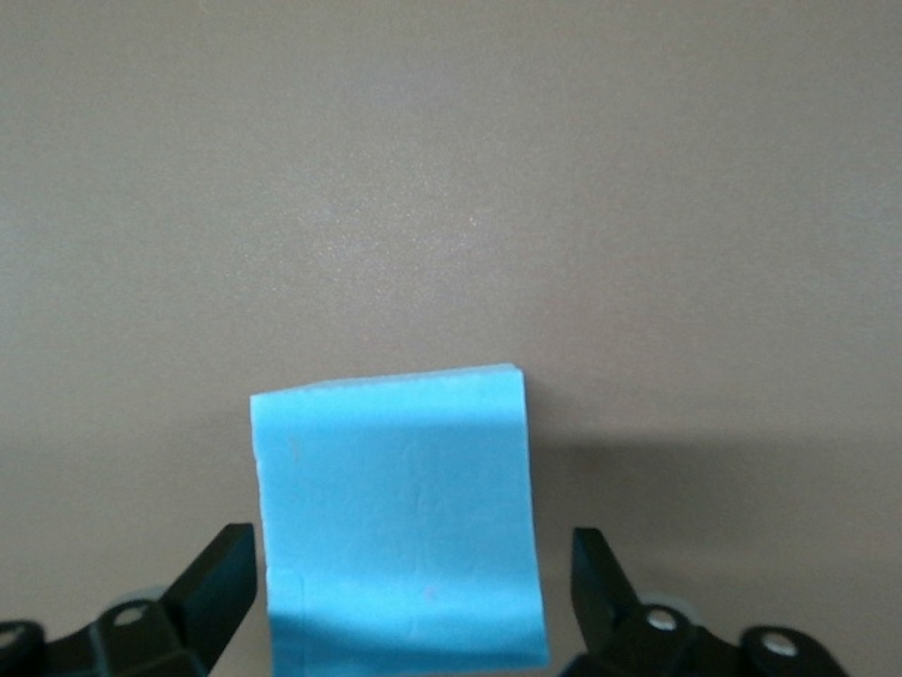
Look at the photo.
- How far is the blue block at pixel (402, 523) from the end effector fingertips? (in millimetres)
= 54
